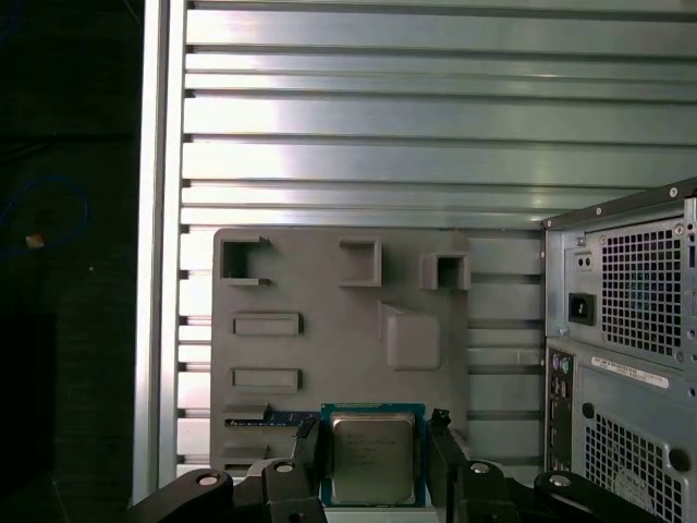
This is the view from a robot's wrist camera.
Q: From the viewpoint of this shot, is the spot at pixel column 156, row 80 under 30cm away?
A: No.
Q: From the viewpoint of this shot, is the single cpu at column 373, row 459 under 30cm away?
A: Yes.
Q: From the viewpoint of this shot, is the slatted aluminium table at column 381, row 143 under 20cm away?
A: No.
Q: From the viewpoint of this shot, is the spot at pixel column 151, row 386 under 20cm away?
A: No.
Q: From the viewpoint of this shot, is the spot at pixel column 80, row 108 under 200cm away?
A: Yes.
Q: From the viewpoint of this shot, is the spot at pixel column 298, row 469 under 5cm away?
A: No.
